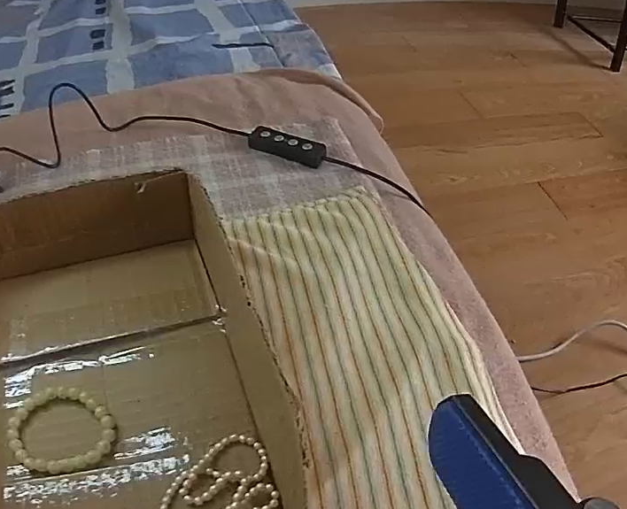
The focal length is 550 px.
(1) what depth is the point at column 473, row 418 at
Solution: 10.0 cm
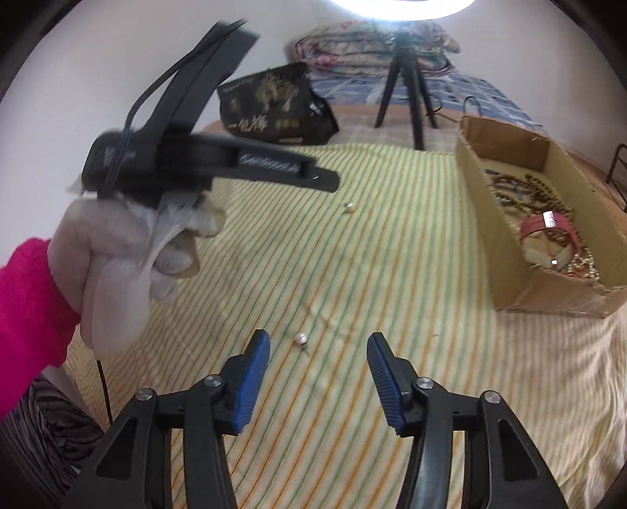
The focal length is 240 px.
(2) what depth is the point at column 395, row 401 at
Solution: 7.2 cm
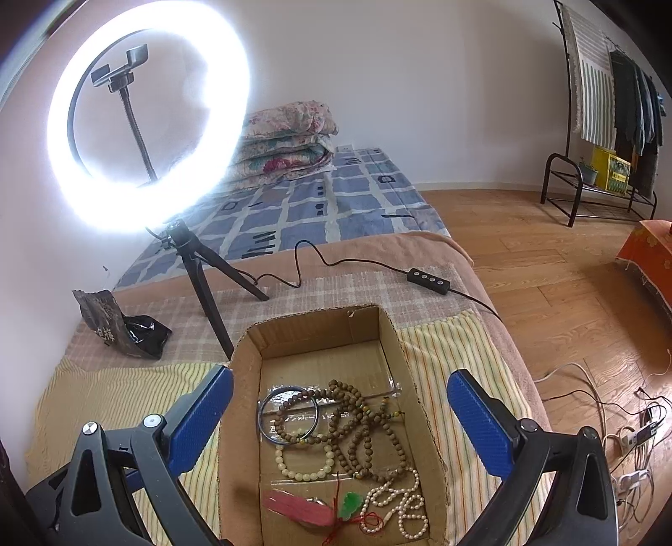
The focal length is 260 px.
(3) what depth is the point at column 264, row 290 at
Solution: 44.2 cm
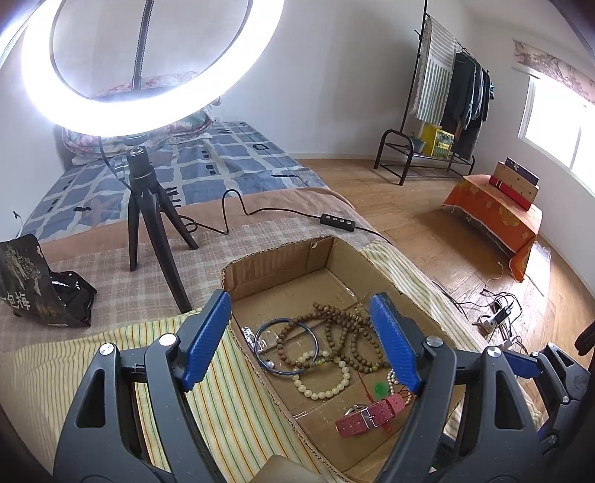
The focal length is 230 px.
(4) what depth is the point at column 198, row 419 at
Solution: 15.0 cm
